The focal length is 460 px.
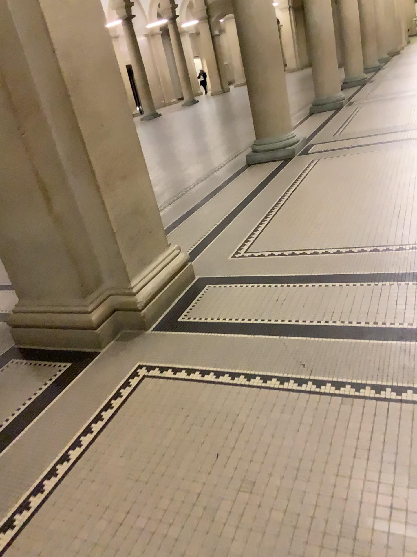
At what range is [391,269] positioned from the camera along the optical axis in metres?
2.79

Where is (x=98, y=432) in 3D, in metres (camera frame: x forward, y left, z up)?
(2.04, 0.48, -0.71)

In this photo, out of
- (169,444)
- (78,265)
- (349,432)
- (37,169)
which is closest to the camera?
(349,432)

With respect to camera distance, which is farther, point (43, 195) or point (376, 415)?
point (43, 195)

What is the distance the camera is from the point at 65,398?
7.68 ft

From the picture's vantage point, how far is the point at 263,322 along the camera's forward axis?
8.53 ft

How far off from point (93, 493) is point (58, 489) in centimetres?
15

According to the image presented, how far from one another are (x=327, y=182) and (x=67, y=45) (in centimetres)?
319

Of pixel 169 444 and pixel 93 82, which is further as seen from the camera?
pixel 93 82

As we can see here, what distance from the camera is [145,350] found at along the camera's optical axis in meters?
2.60

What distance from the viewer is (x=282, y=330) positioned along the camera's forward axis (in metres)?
2.47

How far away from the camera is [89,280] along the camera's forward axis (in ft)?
9.19

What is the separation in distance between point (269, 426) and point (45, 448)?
3.20 feet

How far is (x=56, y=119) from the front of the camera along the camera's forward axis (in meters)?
2.50

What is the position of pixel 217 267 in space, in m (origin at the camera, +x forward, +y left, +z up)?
(3.43, -0.07, 0.04)

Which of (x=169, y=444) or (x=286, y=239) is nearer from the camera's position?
(x=169, y=444)

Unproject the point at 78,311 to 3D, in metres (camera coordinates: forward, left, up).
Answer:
(2.73, 0.77, -0.23)

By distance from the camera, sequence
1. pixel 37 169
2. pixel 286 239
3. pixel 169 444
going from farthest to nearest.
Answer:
pixel 286 239
pixel 37 169
pixel 169 444

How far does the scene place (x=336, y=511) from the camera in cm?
144

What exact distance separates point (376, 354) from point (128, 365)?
1.27 meters

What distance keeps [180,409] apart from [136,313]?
949mm

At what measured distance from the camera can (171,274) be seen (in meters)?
3.19

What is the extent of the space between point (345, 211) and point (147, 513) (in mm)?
3058
